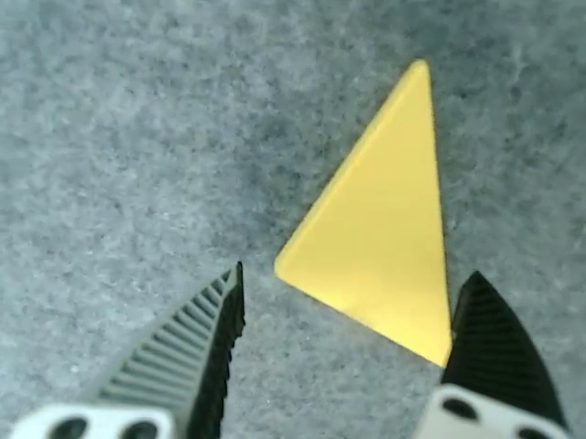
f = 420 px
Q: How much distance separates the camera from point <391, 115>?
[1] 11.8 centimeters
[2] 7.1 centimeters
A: [1] 11.8 centimeters
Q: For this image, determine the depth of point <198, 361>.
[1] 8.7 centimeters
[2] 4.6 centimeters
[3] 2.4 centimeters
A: [1] 8.7 centimeters
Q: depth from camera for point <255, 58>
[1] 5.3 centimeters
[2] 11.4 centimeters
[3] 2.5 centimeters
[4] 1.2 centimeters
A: [2] 11.4 centimeters
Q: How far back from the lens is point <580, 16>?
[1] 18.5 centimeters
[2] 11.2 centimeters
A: [2] 11.2 centimeters
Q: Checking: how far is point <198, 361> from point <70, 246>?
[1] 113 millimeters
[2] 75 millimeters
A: [2] 75 millimeters
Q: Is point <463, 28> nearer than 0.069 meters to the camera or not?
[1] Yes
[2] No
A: [2] No
